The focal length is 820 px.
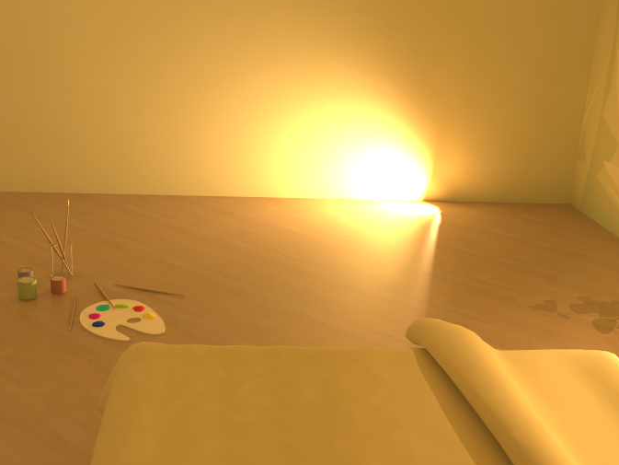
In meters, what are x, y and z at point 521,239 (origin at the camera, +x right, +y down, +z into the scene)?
(1.08, 0.04, 4.27)

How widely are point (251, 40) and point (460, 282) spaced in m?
1.81

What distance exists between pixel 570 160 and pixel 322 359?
342 centimetres

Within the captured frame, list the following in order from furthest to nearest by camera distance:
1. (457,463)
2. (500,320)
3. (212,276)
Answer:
(212,276) > (500,320) > (457,463)

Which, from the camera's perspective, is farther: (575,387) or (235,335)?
(235,335)

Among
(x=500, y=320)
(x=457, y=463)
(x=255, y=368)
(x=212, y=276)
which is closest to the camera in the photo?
(x=457, y=463)

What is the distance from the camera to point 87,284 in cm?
335

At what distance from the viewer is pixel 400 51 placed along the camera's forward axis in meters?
4.59

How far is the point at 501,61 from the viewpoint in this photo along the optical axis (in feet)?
15.3

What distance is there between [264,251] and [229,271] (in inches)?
12.4

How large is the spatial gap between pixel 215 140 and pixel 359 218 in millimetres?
936

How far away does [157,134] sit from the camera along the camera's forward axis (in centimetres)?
459

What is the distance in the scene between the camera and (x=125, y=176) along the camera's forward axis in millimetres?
4639

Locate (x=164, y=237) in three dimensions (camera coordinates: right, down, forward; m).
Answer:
(-0.72, 0.02, 3.98)

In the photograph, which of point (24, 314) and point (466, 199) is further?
point (466, 199)

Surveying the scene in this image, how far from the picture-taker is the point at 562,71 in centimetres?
473

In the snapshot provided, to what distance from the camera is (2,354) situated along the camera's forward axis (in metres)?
2.71

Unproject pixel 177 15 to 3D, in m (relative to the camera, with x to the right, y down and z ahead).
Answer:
(-0.72, -1.18, 4.39)

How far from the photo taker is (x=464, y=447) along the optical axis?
5.24 feet

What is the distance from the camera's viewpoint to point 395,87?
4.65 metres

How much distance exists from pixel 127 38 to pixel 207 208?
1.03 meters

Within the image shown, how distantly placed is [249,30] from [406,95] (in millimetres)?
956

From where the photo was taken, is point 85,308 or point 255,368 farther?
point 85,308
